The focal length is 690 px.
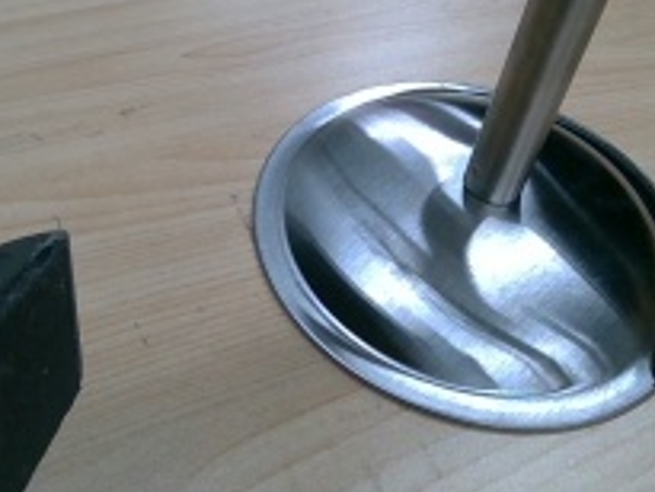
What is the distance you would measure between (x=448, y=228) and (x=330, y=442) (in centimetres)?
8.2

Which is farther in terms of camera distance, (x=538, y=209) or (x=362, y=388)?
(x=538, y=209)

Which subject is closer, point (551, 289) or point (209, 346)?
point (209, 346)

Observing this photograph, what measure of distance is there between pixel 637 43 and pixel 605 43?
0.017m

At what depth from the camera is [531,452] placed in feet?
0.621

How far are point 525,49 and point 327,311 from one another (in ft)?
0.303

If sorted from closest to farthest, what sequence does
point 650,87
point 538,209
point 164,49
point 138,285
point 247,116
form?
point 138,285
point 538,209
point 247,116
point 164,49
point 650,87

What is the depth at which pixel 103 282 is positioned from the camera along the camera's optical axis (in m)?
0.206

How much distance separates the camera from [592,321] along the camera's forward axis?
214mm

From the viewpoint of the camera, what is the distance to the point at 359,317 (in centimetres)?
20.5

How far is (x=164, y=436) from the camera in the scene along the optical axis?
7.05 inches

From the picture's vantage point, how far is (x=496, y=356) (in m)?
0.202

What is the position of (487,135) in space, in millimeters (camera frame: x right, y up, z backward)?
(50, 35, -220)

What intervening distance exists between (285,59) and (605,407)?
0.179m

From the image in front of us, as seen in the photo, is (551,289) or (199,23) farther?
(199,23)

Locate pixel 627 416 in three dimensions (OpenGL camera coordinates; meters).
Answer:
(0.084, -0.048, -0.200)

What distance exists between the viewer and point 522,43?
7.58 inches

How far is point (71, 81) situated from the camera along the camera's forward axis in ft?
0.862

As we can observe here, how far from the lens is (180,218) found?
225mm

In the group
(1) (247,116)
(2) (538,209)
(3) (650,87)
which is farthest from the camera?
(3) (650,87)

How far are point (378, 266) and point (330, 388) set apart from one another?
43mm

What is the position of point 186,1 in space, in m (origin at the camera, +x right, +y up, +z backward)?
(-0.064, 0.110, -0.305)

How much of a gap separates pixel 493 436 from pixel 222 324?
8.1cm
